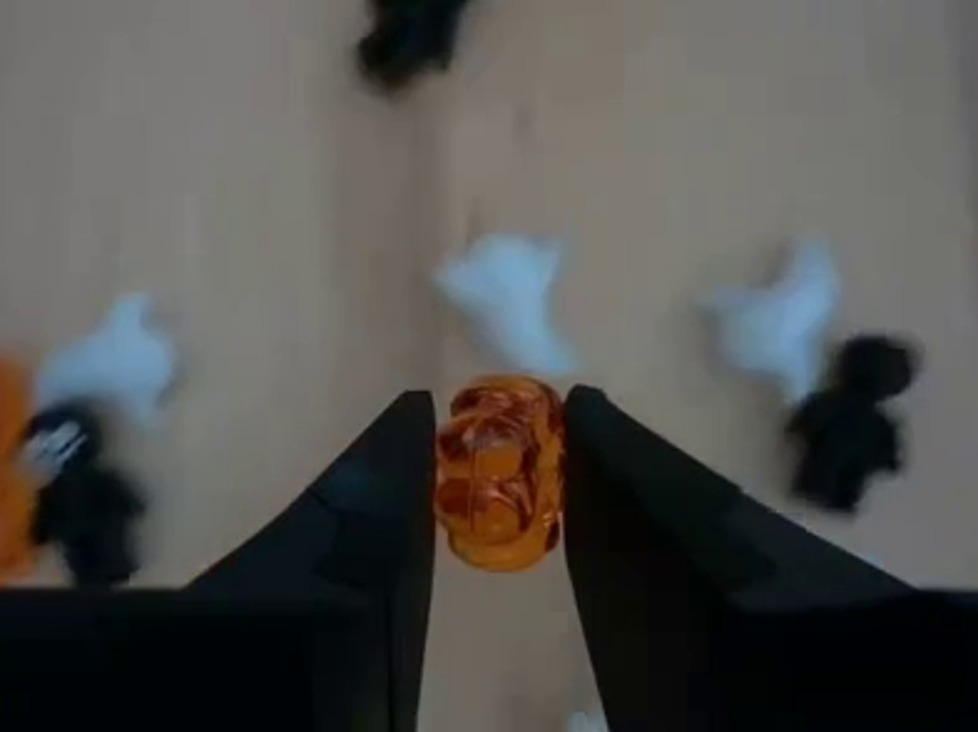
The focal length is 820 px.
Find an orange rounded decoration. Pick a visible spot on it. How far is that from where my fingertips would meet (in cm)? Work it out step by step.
Where the fingertips would meet: at (489, 424), depth ≈ 10.9 cm
Orange rounded decoration: at (498, 441), depth ≈ 9.5 cm
Forward = object depth - fingertip depth = 9.5 - 10.9 = -1.4 cm
Right of the fingertips ≈ 0.0 cm
Down from the fingertips ≈ 0.0 cm
Total distance = sqrt(forward^2 + right^2 + down^2) = sqrt((-1.4)^2 + 0.0^2 + 0.0^2) = 1.4 cm
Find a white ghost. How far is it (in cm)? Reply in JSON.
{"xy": [775, 319], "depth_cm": 15.5}
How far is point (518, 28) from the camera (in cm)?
17.4
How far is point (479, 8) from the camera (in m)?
0.174
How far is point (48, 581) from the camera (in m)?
0.152
